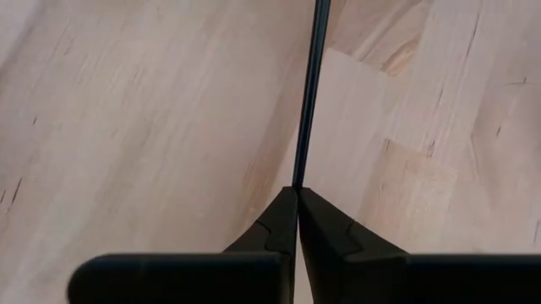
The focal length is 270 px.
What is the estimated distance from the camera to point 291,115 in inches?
5.61

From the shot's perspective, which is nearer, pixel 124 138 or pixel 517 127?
pixel 124 138

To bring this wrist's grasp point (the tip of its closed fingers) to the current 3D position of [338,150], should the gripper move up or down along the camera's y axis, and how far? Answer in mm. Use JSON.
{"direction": "up", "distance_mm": 21}

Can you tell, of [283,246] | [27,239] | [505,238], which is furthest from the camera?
[505,238]

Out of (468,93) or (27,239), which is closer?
(27,239)

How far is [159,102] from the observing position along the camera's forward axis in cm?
13.4

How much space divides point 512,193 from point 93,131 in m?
0.227

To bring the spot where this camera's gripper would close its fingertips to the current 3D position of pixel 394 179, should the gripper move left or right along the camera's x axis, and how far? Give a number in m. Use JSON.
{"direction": "right", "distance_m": 0.055}

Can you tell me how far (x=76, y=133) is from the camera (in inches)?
5.04

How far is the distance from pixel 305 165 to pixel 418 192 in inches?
2.53

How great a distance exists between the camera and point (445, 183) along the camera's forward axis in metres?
0.151

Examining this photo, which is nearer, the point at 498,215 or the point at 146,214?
the point at 146,214

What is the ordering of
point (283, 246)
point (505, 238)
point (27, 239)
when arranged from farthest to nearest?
point (505, 238) > point (27, 239) > point (283, 246)

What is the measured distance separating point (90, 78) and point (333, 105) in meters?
0.122

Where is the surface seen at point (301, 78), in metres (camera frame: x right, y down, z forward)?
(0.015, -0.040, 0.145)

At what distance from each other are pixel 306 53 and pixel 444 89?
83 mm

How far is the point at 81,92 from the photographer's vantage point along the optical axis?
13.0 centimetres

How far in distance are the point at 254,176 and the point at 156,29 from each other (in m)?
0.089

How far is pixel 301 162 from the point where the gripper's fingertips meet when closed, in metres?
0.034

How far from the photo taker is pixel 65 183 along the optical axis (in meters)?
0.126

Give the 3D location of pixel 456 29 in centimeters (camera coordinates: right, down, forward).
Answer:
(10.9, -7.4, 16.0)

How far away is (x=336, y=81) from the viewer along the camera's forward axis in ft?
0.484

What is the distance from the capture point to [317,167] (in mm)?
142

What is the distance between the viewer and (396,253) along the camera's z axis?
0.189 feet

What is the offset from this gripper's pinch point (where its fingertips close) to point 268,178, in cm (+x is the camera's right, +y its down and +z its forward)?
(-1.2, -0.7, 2.9)

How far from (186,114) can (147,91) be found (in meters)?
0.022

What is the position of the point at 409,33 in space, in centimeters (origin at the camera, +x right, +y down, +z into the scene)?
(7.9, -7.0, 15.6)
